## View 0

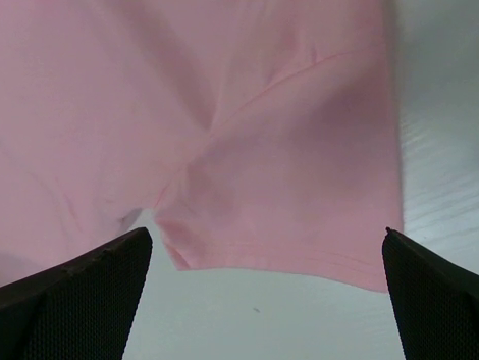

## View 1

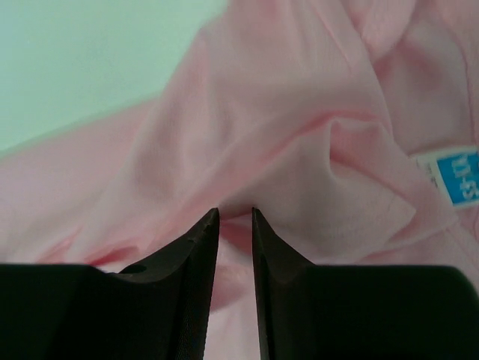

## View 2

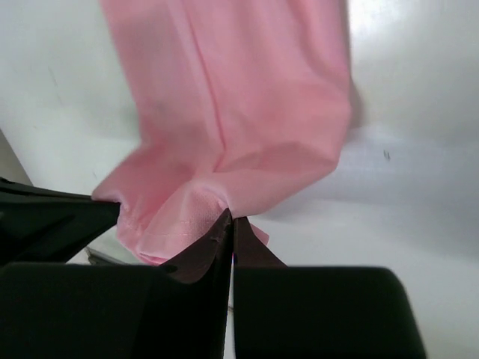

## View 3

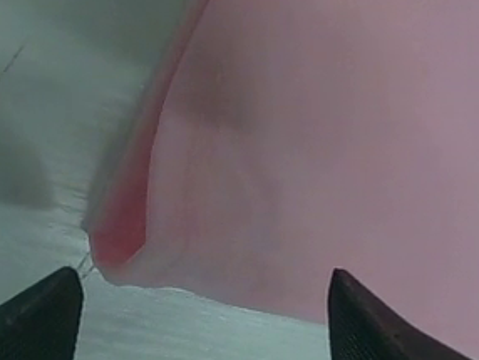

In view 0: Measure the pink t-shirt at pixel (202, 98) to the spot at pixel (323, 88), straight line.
2.8 inches
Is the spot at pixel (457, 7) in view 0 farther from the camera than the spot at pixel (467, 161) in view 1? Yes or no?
yes
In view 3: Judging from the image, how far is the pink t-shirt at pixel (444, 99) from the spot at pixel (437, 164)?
0.8 inches
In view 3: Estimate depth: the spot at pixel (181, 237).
7.1 inches
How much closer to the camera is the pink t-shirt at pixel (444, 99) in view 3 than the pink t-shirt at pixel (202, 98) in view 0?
1.5 inches
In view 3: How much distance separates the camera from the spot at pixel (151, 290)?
7.2 inches
